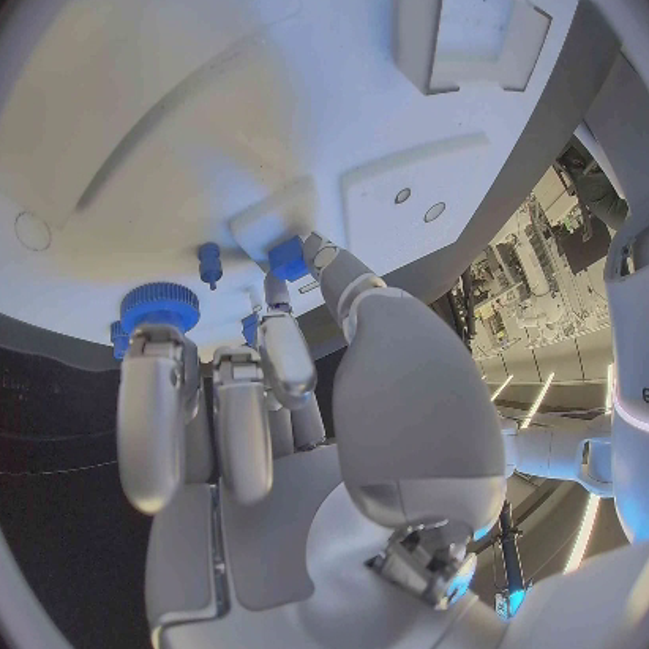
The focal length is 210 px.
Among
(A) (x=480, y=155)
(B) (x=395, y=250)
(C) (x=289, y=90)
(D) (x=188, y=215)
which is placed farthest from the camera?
(B) (x=395, y=250)

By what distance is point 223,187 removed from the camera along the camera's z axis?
87mm

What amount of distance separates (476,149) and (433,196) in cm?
4.4

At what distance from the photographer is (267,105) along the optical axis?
0.064 metres

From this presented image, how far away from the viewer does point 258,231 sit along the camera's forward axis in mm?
112

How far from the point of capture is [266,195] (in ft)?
0.334

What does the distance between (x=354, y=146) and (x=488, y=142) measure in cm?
10.7

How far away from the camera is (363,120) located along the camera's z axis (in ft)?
0.271

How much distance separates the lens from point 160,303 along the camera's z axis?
0.117 m

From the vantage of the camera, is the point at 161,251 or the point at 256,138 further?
the point at 161,251

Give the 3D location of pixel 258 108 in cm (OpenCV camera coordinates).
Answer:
(-2.6, -6.7, 6.4)

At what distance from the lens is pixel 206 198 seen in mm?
87

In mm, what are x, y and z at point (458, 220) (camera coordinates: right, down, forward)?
(146, -91, 193)

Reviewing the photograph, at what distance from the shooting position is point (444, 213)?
0.167 m

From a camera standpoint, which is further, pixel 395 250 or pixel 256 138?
pixel 395 250

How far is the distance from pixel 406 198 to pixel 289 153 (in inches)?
3.39

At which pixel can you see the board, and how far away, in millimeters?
(195, 135), 61 millimeters

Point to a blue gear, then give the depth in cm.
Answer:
[160, 307], 11.9 cm
